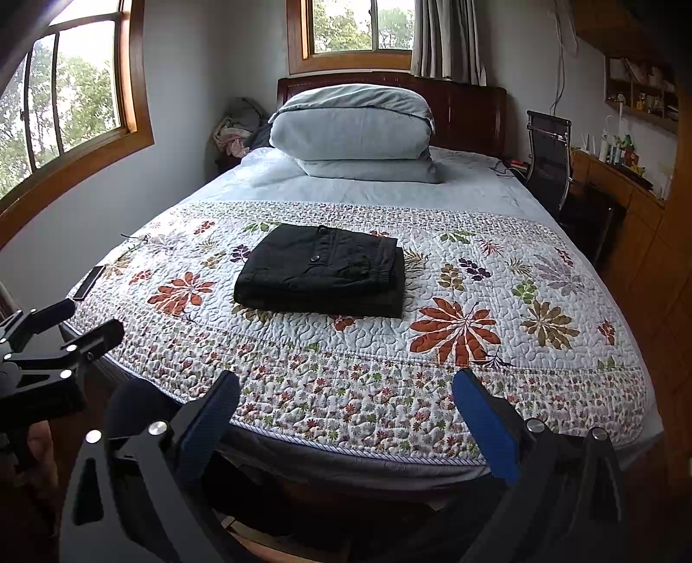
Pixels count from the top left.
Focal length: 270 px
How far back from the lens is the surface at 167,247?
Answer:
725 mm
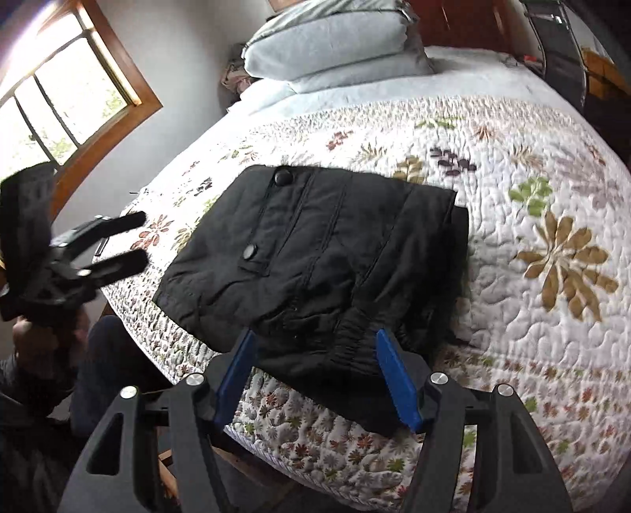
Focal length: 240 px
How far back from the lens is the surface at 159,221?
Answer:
536 mm
